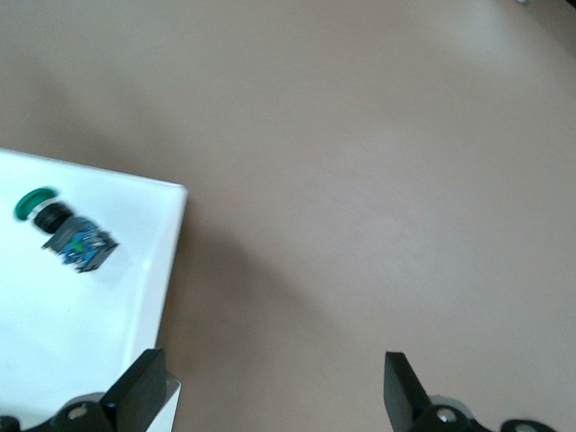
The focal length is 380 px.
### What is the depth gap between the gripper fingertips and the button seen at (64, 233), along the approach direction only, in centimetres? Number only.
15.6

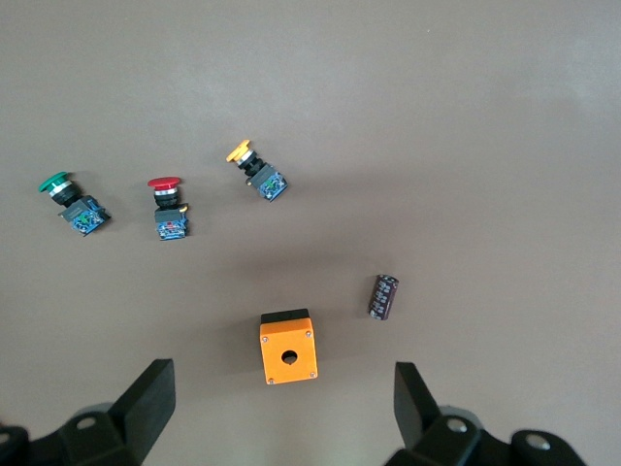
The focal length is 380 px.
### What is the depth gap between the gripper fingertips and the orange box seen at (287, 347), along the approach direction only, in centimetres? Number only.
33.3

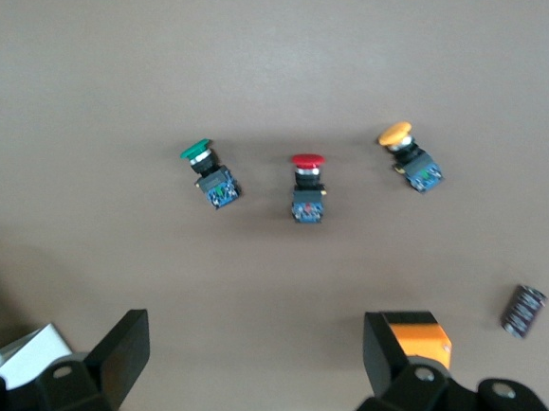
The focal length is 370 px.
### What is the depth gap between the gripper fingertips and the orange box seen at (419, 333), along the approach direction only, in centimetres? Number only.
26.7

